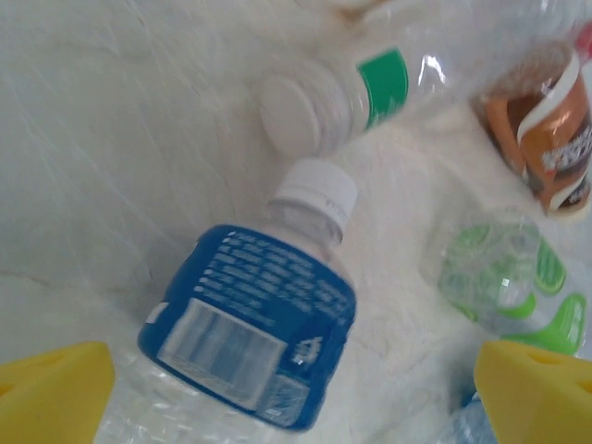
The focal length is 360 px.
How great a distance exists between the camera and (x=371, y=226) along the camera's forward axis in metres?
0.209

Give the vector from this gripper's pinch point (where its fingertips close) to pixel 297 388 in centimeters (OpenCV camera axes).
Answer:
(0.1, 0.9, 0.3)

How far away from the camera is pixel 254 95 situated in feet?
0.563

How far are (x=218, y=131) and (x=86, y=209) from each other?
0.063m

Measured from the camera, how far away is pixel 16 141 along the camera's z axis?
0.393 feet

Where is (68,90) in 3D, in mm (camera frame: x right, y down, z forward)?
(-80, -48, 129)

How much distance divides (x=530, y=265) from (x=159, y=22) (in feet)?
0.722

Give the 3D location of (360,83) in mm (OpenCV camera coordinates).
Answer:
(28, -56, 146)

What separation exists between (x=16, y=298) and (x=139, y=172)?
0.059 m

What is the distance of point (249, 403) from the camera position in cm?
9.3

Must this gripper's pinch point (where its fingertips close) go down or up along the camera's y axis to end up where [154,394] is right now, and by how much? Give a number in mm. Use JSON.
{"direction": "down", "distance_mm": 31}

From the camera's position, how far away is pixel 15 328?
11.6 cm

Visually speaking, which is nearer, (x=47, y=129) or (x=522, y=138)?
(x=47, y=129)

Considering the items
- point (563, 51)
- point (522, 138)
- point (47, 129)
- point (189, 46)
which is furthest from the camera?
point (522, 138)

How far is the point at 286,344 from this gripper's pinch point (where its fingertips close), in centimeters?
0.5

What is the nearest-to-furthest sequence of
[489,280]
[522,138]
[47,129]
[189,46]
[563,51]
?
[47,129], [189,46], [489,280], [563,51], [522,138]

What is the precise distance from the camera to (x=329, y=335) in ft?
0.334

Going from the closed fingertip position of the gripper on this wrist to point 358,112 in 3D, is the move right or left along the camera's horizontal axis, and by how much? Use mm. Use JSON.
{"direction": "right", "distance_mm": 27}

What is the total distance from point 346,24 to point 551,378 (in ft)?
0.661

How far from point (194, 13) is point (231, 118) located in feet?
0.156

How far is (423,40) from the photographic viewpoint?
0.533 ft

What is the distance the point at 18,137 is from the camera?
120mm

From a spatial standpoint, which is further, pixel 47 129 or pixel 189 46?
pixel 189 46

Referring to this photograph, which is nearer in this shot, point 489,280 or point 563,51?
point 489,280

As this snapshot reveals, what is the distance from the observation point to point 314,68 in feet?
0.462

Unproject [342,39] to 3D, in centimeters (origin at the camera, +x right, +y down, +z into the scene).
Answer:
(3.0, -10.5, 20.6)

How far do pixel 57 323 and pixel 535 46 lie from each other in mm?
284
